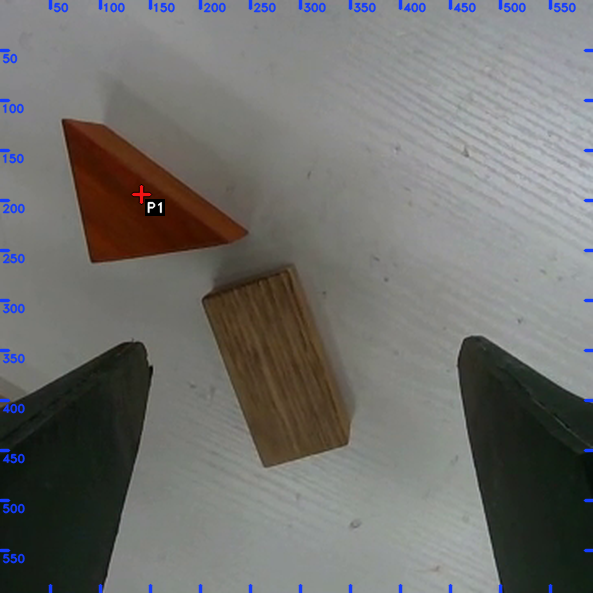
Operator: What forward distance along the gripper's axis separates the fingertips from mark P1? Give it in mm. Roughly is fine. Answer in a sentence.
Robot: Mark P1 is 51mm ahead.
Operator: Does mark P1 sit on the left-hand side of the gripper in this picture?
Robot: Yes.
